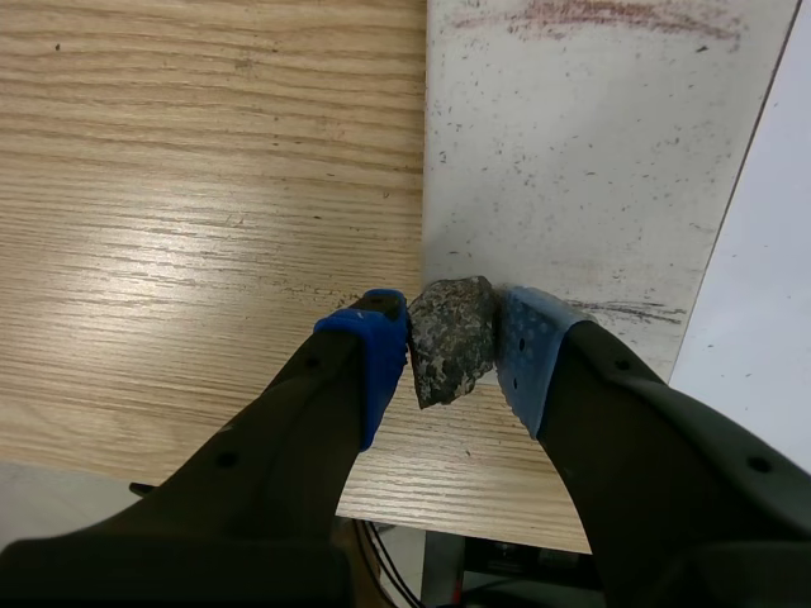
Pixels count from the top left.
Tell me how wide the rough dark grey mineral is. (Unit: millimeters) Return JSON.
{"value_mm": 22}
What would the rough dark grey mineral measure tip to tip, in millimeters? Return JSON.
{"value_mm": 31}
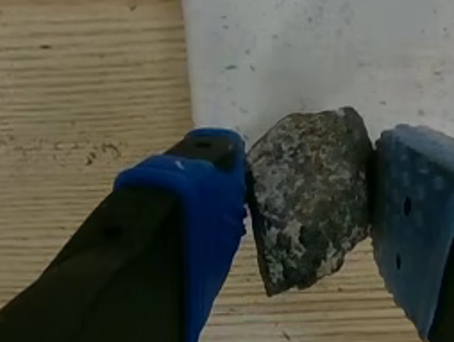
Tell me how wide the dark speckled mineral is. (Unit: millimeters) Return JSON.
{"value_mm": 23}
